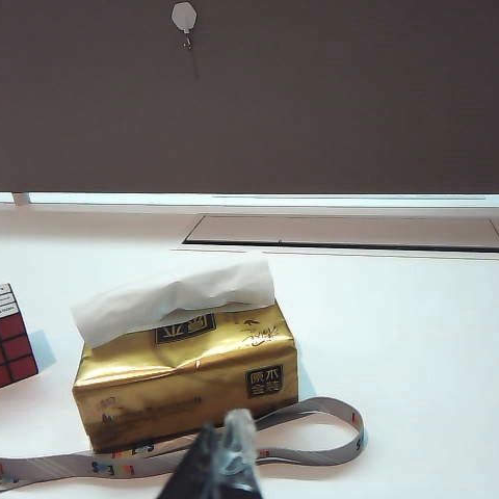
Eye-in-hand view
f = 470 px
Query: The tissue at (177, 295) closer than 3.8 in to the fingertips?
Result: no
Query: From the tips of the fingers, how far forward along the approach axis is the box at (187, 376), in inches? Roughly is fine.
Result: 5 in
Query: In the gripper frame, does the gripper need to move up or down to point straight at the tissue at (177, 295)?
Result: down
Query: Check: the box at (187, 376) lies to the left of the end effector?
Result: yes
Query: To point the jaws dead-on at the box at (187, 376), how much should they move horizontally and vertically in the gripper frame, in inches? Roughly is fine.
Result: left 2 in, down 5 in
